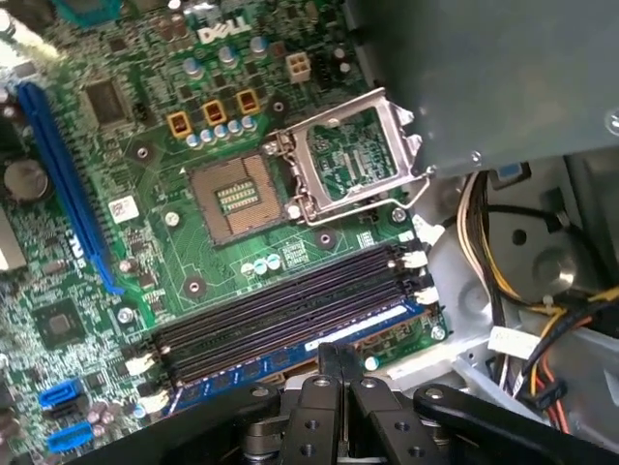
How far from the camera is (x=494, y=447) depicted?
8.9 cm

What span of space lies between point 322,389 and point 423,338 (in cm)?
12.7

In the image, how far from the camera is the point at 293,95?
0.20 m

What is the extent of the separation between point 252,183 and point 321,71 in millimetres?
69

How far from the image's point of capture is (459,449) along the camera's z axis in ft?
0.32

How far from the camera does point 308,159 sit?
0.649ft

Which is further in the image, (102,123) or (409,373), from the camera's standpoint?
(409,373)

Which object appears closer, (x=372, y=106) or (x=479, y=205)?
(x=372, y=106)

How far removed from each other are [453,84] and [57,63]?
0.619 feet

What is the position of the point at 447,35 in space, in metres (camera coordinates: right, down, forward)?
(0.050, -0.073, 0.137)

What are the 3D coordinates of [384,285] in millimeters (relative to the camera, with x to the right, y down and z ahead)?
(41, 26, 209)

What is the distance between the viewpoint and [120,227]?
0.649 feet

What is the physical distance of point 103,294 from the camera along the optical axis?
19.9cm

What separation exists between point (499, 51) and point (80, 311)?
0.22m

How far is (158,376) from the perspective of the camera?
0.19m

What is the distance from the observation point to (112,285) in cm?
18.5
